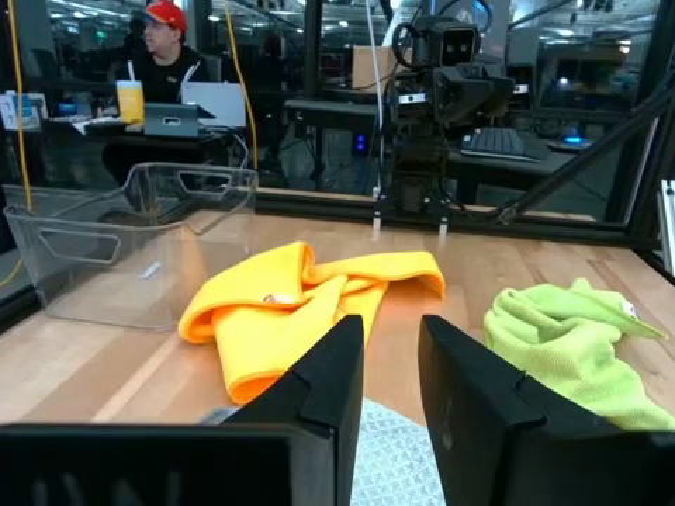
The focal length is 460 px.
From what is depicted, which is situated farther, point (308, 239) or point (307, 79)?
point (307, 79)

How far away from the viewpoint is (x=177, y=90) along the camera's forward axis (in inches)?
97.72

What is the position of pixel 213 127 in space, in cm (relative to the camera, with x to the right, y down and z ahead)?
(-61.3, -62.1, 227.0)

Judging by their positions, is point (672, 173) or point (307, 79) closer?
point (672, 173)

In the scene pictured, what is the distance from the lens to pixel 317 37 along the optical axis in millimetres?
1295

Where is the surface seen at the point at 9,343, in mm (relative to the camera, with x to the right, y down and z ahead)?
(-285, 79, 401)

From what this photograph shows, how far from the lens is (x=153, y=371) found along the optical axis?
1.238 ft

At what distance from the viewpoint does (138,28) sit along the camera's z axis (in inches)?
98.89

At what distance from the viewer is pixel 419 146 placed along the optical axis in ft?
2.25

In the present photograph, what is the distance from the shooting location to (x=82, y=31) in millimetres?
3201

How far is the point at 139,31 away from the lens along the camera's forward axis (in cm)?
250.5

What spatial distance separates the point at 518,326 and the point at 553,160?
738mm

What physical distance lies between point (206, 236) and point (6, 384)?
19.9 cm

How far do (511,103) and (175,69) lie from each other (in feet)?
7.91

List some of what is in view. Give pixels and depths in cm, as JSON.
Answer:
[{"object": "table", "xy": [335, 236], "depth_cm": 70.2}]

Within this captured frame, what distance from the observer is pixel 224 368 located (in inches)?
14.21

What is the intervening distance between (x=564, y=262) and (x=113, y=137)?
6.626 ft

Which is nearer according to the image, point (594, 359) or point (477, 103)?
point (594, 359)
